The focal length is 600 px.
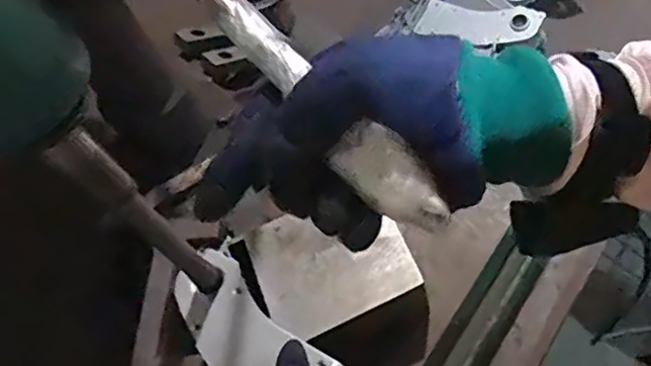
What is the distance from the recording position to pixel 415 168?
26.5 cm

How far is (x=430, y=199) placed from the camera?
265 millimetres

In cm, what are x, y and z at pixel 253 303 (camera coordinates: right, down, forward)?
(-5.5, 10.0, 53.7)

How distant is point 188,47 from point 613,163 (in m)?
0.653

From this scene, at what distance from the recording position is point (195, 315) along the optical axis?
542mm

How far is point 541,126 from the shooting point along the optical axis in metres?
0.265

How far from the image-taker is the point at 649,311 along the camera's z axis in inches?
48.15

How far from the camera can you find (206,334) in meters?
0.529

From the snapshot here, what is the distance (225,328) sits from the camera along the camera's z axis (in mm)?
530

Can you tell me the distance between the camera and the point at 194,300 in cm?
54.8

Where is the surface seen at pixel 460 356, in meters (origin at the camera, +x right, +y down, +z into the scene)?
(0.133, 0.167, 0.577)

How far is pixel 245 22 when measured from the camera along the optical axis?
11.32 inches

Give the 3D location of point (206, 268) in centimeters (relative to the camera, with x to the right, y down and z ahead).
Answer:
(-9.3, 7.1, 54.5)
